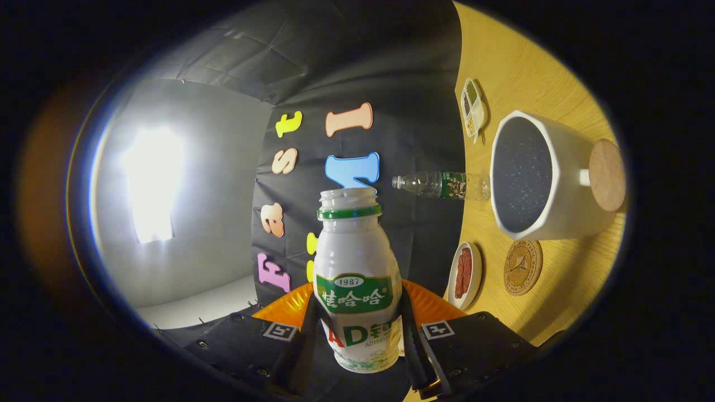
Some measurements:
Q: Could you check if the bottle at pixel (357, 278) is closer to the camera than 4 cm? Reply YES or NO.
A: NO.
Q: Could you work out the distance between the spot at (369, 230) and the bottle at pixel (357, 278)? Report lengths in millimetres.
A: The distance is about 30 mm.
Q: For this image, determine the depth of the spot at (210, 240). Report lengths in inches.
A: 43.7 in.
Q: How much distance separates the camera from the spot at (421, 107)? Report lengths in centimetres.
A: Estimated at 69.3 cm.
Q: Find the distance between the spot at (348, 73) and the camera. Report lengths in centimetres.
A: 69.7 cm, roughly.
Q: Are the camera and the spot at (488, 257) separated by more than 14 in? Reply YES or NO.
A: NO.
